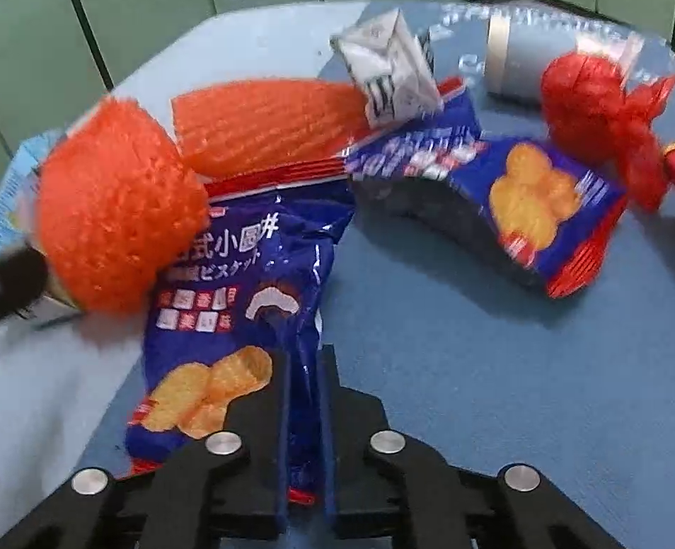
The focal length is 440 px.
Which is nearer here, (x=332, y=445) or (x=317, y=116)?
(x=332, y=445)

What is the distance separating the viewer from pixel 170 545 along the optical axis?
5.2 centimetres

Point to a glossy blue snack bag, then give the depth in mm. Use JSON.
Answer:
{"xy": [232, 324], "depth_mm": 147}

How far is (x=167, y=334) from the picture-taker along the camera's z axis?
15.4 cm

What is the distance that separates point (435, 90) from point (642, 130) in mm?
107

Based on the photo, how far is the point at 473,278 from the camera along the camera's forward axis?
0.547ft

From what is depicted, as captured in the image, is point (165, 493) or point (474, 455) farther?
point (474, 455)

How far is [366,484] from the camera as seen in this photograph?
7.4 cm

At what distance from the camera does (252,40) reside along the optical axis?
0.384 m

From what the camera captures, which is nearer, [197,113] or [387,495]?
[387,495]

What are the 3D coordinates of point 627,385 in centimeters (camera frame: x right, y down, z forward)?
(10.4, 4.1, 12.7)

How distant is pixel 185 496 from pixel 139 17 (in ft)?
5.167

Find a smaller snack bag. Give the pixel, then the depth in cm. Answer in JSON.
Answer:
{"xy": [529, 204], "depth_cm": 14.6}

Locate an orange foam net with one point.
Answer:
(119, 204)

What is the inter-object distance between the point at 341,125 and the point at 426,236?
0.066m

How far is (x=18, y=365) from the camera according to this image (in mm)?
162

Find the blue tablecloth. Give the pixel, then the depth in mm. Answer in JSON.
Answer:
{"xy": [550, 402], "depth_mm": 129}

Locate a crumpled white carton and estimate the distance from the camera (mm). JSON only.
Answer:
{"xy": [391, 69], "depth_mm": 178}

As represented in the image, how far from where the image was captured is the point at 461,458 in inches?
4.83

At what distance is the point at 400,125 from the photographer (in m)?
0.193

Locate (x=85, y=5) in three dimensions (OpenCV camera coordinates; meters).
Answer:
(-0.812, -0.877, 1.044)

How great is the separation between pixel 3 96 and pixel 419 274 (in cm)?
157.6
